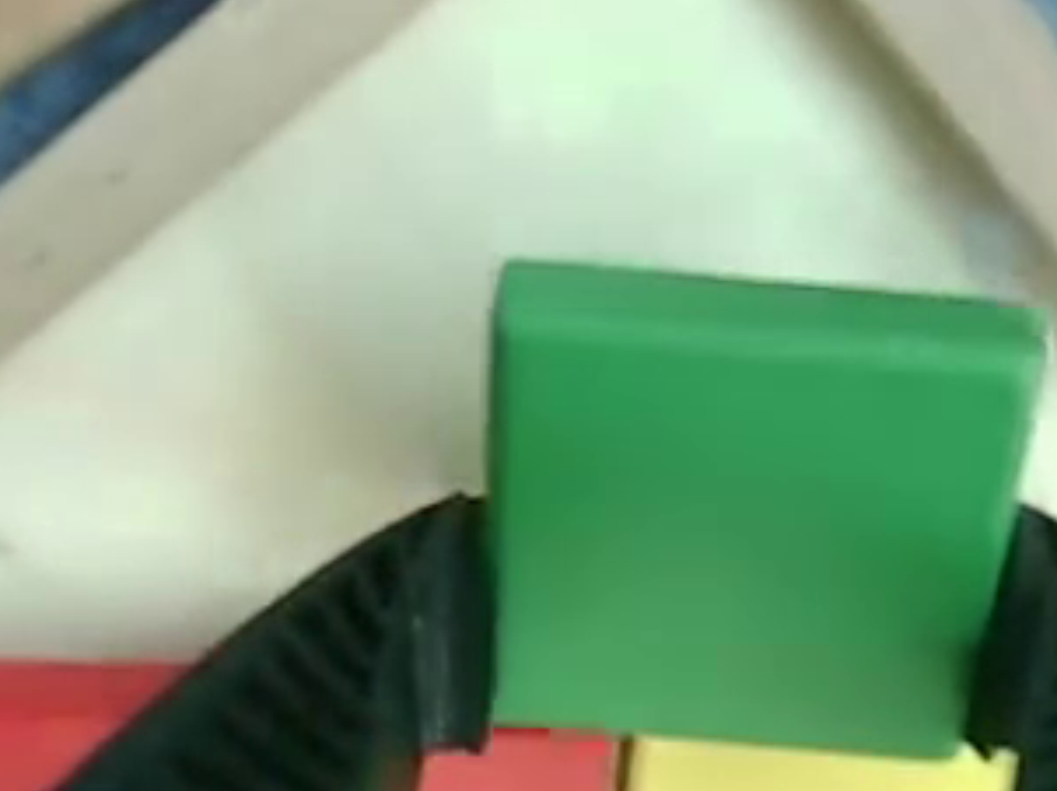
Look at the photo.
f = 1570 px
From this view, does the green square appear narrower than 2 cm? no
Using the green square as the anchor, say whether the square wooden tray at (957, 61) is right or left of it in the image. right
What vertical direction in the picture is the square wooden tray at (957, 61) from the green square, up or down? up
